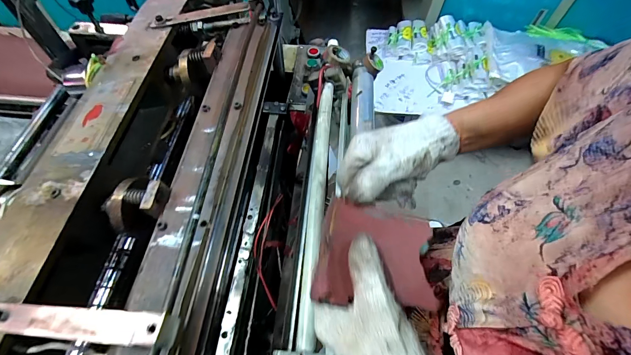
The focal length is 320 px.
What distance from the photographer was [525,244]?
237 mm

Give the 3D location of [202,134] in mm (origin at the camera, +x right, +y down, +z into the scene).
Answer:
(-125, -47, 349)

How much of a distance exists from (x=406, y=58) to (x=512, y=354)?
155.1 cm

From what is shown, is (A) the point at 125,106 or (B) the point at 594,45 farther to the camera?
(B) the point at 594,45

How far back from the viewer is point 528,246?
0.767 ft

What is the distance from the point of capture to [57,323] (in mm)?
238

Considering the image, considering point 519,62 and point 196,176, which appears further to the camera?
point 519,62

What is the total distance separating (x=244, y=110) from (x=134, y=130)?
0.19 metres

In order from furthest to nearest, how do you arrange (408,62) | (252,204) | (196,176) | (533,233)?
(408,62)
(252,204)
(196,176)
(533,233)

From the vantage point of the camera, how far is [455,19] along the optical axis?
155.9 cm

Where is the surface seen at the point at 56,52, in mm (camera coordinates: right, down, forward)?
(-482, -233, 587)

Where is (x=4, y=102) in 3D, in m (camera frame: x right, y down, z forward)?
(-0.734, -0.176, 0.745)

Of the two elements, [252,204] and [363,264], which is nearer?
[363,264]

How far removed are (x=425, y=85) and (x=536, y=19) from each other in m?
0.70

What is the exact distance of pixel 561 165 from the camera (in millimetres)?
229

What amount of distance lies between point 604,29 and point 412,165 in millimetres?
2004

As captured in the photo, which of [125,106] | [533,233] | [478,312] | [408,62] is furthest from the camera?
[408,62]

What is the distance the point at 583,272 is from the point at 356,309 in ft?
0.48

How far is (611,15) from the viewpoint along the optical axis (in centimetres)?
155.1

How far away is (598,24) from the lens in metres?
1.58

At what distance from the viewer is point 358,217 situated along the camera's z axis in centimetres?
29.1

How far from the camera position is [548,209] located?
226 mm

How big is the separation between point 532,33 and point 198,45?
1.78 meters
